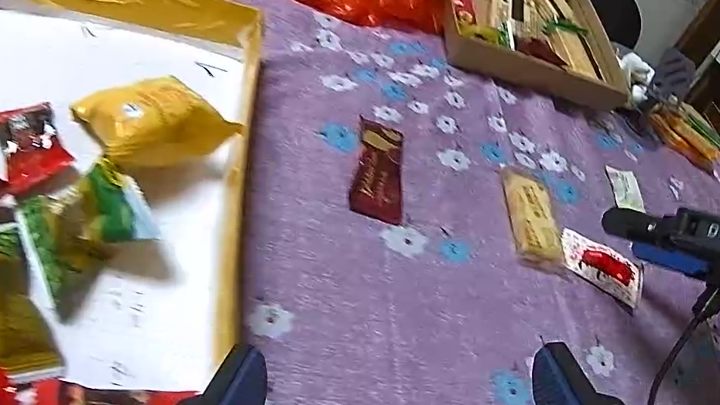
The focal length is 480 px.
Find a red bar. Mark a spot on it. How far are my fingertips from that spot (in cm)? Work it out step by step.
Where the fingertips would meet: at (398, 350), depth: about 13.1 cm
Red bar: at (377, 181), depth: about 28.3 cm
Forward = object depth - fingertip depth = 28.3 - 13.1 = 15.2 cm
Right of the fingertips: about -1.3 cm
Down from the fingertips: about -6.1 cm
Distance = sqrt(forward^2 + right^2 + down^2) = sqrt(15.2^2 + (-1.3)^2 + (-6.1)^2) = 16.4 cm
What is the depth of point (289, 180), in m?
0.26
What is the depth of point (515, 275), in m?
0.28
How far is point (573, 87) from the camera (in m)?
0.44
